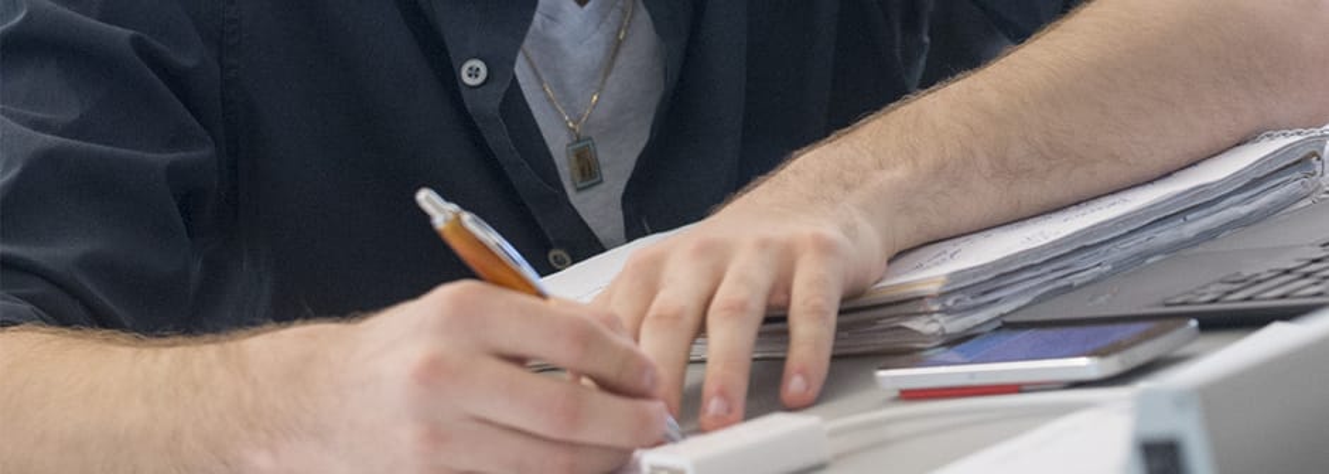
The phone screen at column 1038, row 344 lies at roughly 91.2 centimetres from the camera.
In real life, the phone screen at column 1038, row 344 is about 9.4 centimetres long.
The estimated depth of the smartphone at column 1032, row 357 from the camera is 88.5 centimetres.
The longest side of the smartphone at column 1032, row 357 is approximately 11.8 centimetres.
